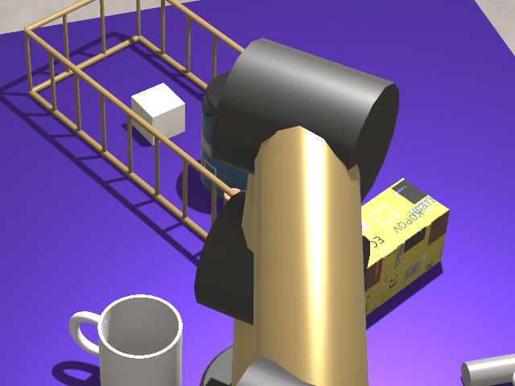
[INFO] farther item, the point at column 127, row 359 vs the cube near column 159, row 112: The cube near column 159, row 112.
[INFO] the mug near column 135, row 336 depth: 4.9 ft.
[INFO] the mug near column 135, row 336 → the cube near column 159, row 112 length: 1.0 ft.
